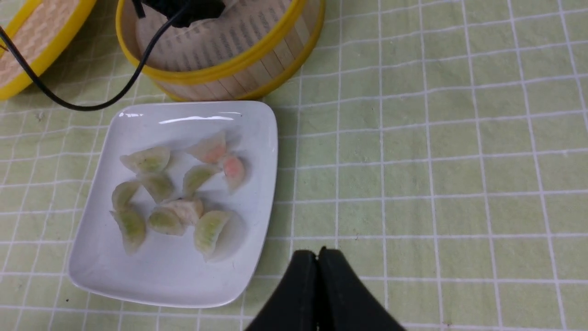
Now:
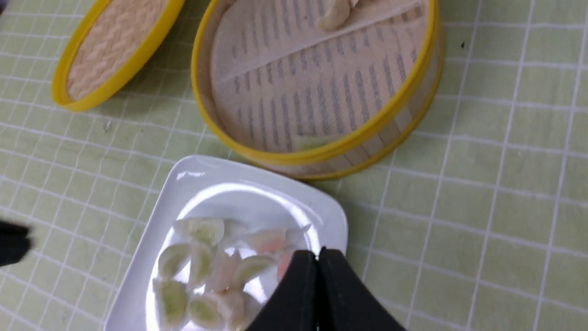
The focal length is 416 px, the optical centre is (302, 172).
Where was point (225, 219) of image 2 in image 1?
[170, 148]
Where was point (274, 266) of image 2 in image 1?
[221, 172]
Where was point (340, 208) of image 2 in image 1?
[267, 107]
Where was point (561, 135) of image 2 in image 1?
[415, 22]
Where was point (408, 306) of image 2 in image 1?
[335, 163]
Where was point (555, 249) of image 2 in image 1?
[429, 91]
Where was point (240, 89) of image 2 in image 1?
[166, 47]
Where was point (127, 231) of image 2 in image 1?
[75, 191]
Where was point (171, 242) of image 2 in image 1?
[121, 181]
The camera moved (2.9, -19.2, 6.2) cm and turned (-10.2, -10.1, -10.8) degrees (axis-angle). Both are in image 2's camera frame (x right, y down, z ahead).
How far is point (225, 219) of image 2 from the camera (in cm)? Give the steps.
Match in image 1: (170, 148)
Lens distortion: small
Without the rotation = (170, 148) rotated by (10.2, 10.1, 10.8) degrees = (258, 57)
Parallax in y = 57 - 219 = -162 px
Pixels from centre = 57 - 172 = -115 px
Depth = (focal length * move down - pixels from centre * move ahead) / parallax = (416 * (-19.2) - (-115) * 6.2) / (-162) = (-7987.2 - (-713)) / (-162) = -7274.2 / (-162) = 44.9 cm
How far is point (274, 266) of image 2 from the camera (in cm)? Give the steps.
Match in image 1: (221, 172)
Lens distortion: small
Without the rotation = (221, 172) rotated by (10.2, 10.1, 10.8) degrees = (303, 90)
Parallax in y = 90 - 266 = -176 px
Pixels from centre = 90 - 172 = -82 px
Depth = (focal length * move down - pixels from centre * move ahead) / parallax = (416 * (-19.2) - (-82) * 6.2) / (-176) = (-7987.2 - (-508.4)) / (-176) = -7478.8 / (-176) = 42.5 cm
